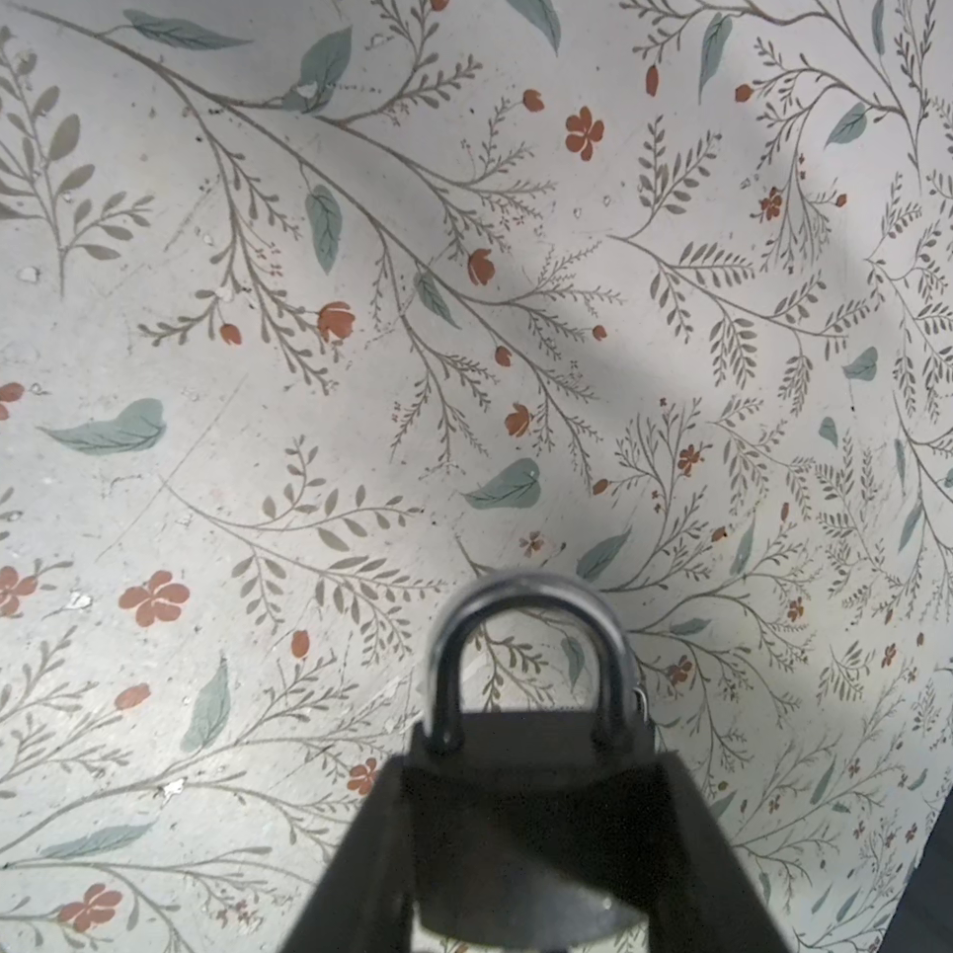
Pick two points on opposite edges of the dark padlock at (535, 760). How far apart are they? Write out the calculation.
Physical size ~ 3.4 cm
Edges: (409, 749), (656, 771)
Size in pixels = sqrt((656 - 409)**2 + (771 - 749)**2) = 248 px
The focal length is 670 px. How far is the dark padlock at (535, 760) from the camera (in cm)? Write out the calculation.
Depth = focal length * physical size / size in pixels = 670 * 3.4 / 248 = 9.2 cm
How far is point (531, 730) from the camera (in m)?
0.094
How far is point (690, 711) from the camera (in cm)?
34.9
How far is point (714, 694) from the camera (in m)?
0.356
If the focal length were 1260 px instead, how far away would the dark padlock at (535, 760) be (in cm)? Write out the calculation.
Depth = focal length * physical size / size in pixels = 1260 * 3.4 / 248 = 17.3 cm
